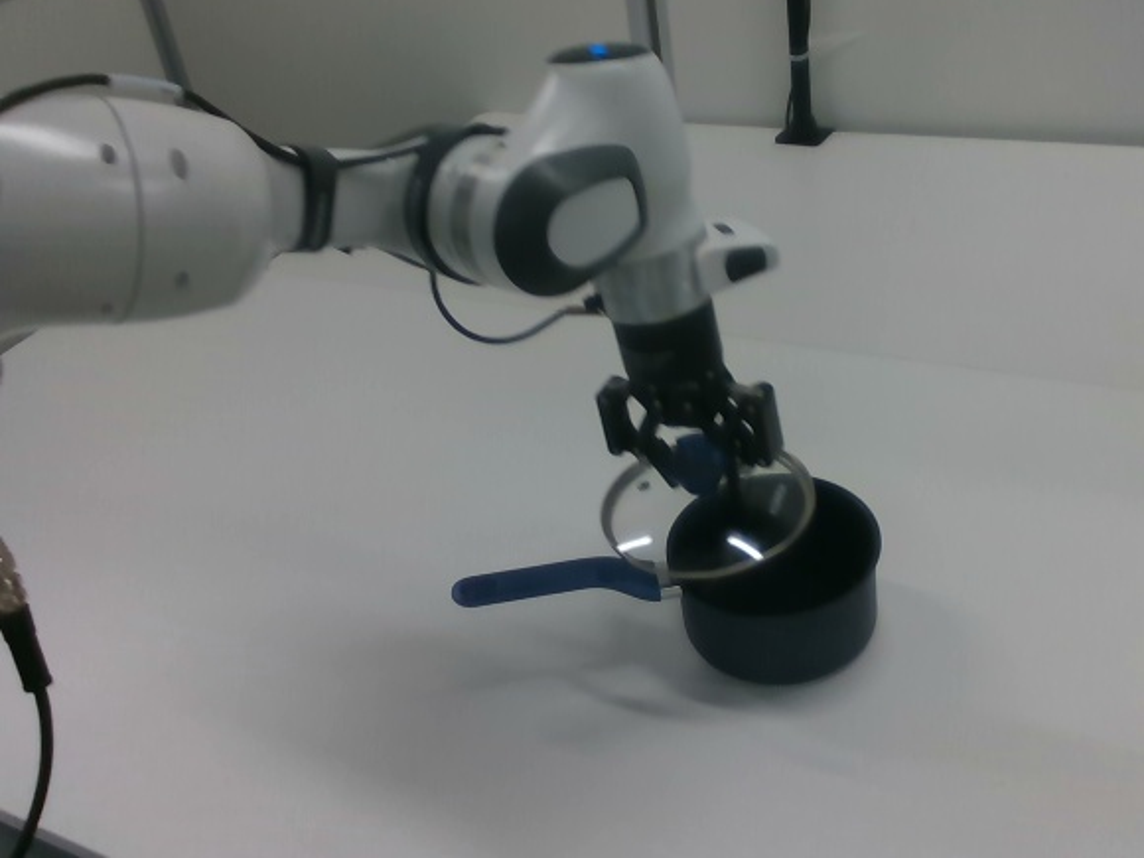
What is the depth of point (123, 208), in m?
0.54
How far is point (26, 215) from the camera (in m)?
0.52
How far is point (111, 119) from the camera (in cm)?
55.2
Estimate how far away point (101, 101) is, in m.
0.57
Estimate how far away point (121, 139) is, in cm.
54.7
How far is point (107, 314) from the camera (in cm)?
56.6
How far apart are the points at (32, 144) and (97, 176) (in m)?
0.03
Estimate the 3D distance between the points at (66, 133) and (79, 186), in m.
0.03
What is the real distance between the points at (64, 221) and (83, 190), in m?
0.02
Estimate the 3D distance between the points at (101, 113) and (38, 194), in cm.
5.6
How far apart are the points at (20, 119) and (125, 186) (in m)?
0.05
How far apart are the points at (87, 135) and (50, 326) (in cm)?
9.2
